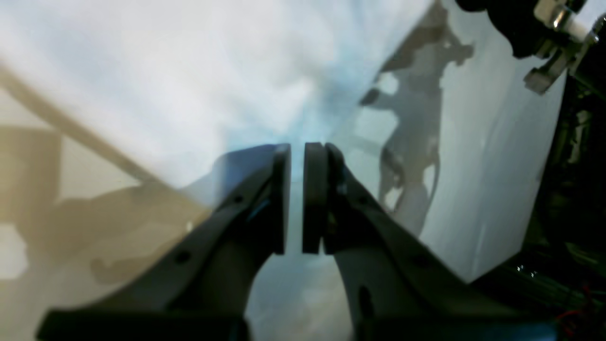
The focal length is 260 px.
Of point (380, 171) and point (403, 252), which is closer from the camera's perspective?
point (403, 252)

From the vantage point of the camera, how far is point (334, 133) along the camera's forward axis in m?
0.175

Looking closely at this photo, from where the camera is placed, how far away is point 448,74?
0.232 meters

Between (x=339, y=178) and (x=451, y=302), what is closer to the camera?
(x=451, y=302)

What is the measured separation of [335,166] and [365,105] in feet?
0.345

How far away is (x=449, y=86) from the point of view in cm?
23.7

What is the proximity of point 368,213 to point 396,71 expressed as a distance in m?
0.157

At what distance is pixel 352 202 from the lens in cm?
8.1

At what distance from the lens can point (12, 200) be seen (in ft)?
0.304

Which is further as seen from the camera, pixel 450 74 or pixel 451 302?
pixel 450 74

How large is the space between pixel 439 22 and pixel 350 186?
7.76 inches

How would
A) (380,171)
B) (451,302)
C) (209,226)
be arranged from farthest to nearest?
(380,171) → (209,226) → (451,302)

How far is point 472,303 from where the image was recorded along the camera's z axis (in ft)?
0.166

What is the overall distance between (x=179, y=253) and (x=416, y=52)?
0.215m

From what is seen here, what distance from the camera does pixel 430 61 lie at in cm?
21.4

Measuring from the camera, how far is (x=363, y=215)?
0.249 feet

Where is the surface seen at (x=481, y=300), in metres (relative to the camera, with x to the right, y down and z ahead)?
(0.035, 0.026, 0.052)

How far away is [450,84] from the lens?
23.7cm

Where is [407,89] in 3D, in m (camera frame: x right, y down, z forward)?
(0.080, -0.068, 0.206)

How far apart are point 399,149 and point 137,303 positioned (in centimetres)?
20.8

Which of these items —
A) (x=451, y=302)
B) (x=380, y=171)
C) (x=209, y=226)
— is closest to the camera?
(x=451, y=302)

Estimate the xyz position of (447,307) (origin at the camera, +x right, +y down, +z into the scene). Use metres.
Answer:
(0.027, 0.026, 0.049)
